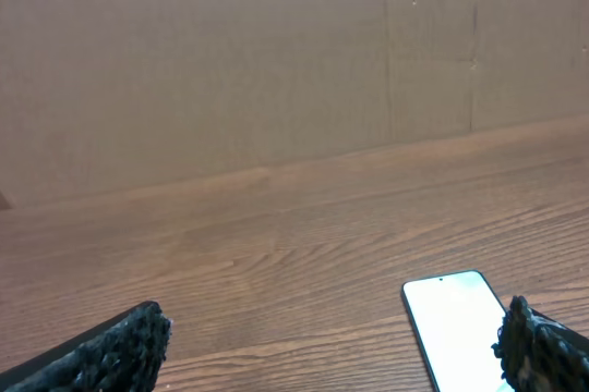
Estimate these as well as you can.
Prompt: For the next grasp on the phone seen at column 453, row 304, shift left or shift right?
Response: right

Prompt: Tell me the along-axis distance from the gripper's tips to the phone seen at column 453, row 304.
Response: approximately 156 millimetres

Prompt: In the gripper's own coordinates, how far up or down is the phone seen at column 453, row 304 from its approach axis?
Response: down: 139 millimetres

